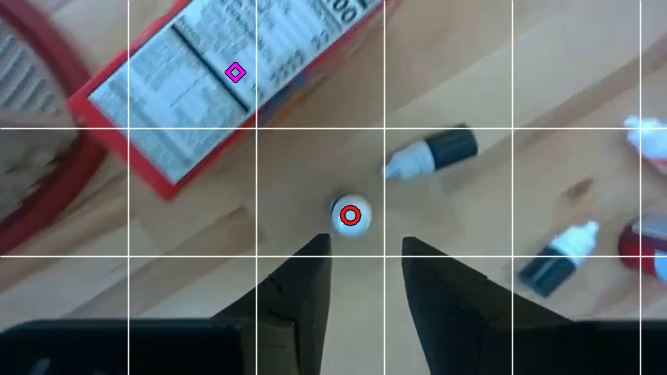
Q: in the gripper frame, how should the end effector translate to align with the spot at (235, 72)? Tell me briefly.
The offset is 41mm left and 54mm up.
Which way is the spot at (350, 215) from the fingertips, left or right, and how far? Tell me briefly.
Estimate: 4mm left.
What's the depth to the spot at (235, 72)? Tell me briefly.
The depth is 101mm.
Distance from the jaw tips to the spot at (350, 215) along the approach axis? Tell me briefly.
The spot at (350, 215) is 44mm ahead.
